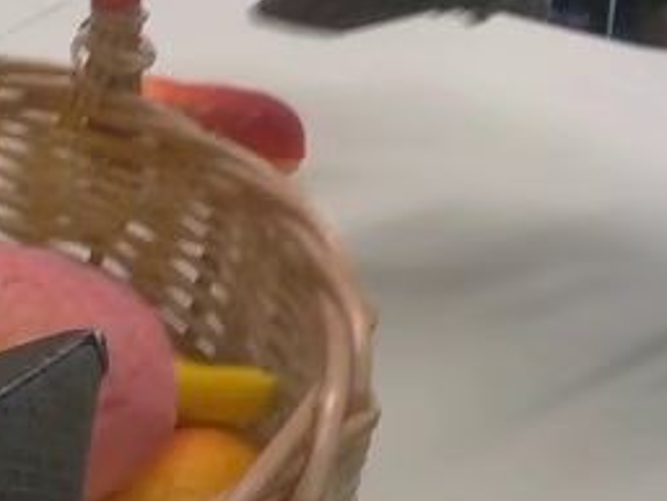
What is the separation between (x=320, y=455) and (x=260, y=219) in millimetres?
92

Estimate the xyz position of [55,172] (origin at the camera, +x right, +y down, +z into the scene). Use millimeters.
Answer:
(-70, -20, 262)

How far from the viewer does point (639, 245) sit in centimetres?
49.5

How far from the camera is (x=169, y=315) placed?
0.875ft

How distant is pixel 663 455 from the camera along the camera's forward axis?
1.158 feet

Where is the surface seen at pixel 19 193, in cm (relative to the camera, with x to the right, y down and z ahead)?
(-8.1, -1.5, 26.6)

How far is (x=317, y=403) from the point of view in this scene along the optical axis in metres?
0.16

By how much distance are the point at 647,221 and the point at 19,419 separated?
478 millimetres

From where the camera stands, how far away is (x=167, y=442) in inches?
8.20

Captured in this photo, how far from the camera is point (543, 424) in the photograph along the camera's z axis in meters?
0.35

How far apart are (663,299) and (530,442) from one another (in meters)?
0.14

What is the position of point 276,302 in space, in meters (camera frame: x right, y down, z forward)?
(-0.013, 0.012, 0.232)

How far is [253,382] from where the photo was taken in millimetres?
220

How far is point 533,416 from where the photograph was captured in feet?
1.17

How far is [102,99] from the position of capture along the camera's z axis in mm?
246
